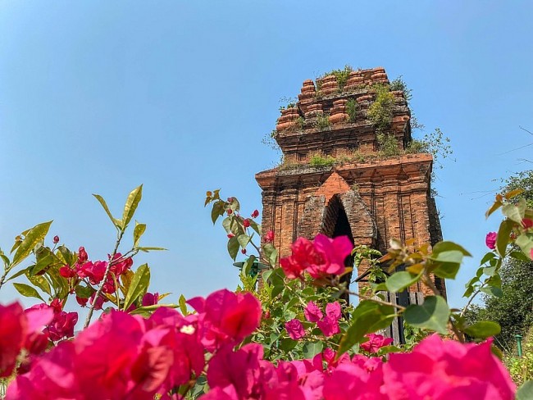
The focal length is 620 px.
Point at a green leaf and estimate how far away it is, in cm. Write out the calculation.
Location: (366, 323)
Endpoints: (336, 356), (391, 306)
Size in pixels = sqrt((391 - 336)^2 + (356 - 306)^2) = 74 px
Real size: about 6.4 cm
Distance from the camera = focal length * real size / size in pixels = 620 * 6.4 / 74 = 53.6 cm
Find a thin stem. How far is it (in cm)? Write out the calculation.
Location: (104, 279)
Endpoints: (84, 328), (122, 229)
Size in pixels = sqrt((122 - 84)^2 + (328 - 229)^2) = 106 px
Real size: about 13.4 cm
Distance from the camera = focal length * real size / size in pixels = 620 * 13.4 / 106 = 78.4 cm
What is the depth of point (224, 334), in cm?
47.2
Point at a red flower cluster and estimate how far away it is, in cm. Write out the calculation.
Location: (317, 256)
Endpoints: (281, 265), (353, 247)
Size in pixels = sqrt((353 - 281)^2 + (265 - 247)^2) = 74 px
Real size: about 6.9 cm
Distance from the camera = focal length * real size / size in pixels = 620 * 6.9 / 74 = 57.8 cm
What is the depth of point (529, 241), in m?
0.71
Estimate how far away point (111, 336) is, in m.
0.41
